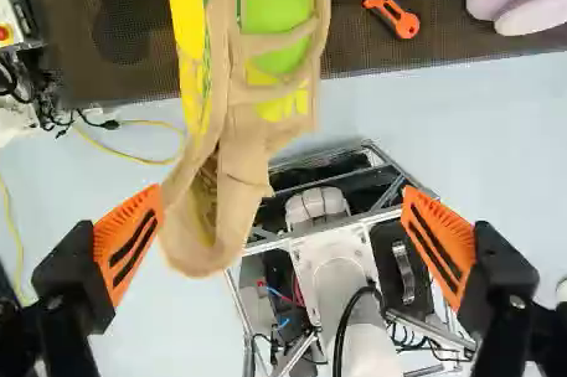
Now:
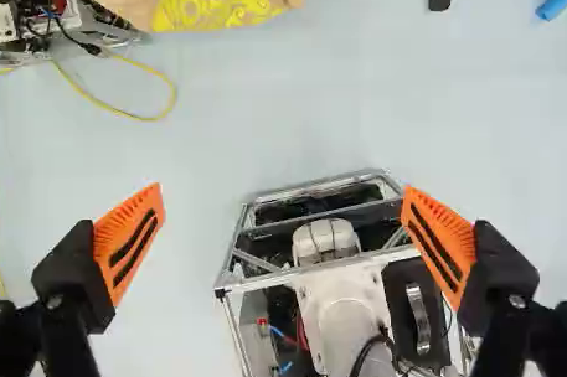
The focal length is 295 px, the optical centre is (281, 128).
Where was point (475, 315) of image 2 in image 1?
on the gripper
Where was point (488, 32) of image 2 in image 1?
[477, 65]
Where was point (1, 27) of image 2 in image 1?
[25, 122]
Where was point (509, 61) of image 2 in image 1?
[496, 90]
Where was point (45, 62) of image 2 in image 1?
hidden
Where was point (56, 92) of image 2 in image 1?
[68, 142]
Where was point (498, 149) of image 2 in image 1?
[486, 169]
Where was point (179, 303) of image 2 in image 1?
[202, 320]
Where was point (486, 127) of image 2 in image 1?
[476, 150]
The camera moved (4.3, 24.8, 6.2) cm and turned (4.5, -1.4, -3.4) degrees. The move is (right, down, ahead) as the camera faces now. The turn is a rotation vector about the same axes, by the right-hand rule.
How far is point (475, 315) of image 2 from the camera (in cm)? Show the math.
Match in image 1: it moves with the camera, so can't triangulate
Depth: about 11.1 cm
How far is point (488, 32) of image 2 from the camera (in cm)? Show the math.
Match in image 1: (477, 65)
Lens distortion: small
Corrected for the turn = (477, 65) rotated by (-4.5, 1.4, 3.4) degrees = (488, 100)
Shift in y = 100 - 32 = 68 px
Pixels from centre = 100 - 128 = -28 px
Depth = (focal length * move down - pixels from centre * move ahead) / shift = (295 * 24.8 - (-28) * 6.2) / 68 = (7316 - (-173.6)) / 68 = 7489.6 / 68 = 110.1 cm
